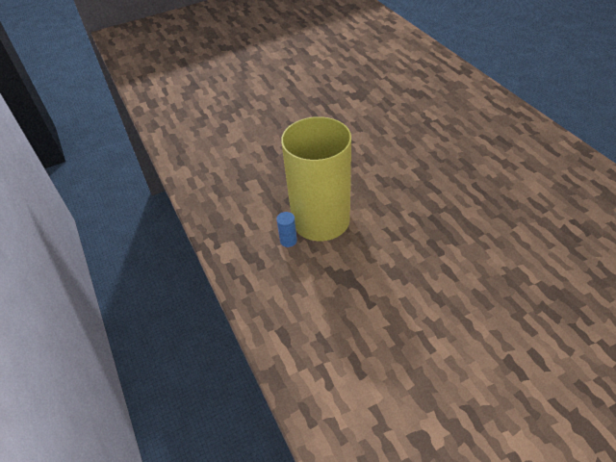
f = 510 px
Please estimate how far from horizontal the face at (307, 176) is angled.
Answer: 90°.
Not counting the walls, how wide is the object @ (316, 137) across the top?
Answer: 4 inches.
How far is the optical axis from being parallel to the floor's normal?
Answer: 42°.
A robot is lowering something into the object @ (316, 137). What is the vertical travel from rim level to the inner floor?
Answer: 7 inches.
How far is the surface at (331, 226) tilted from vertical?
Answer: 1°.
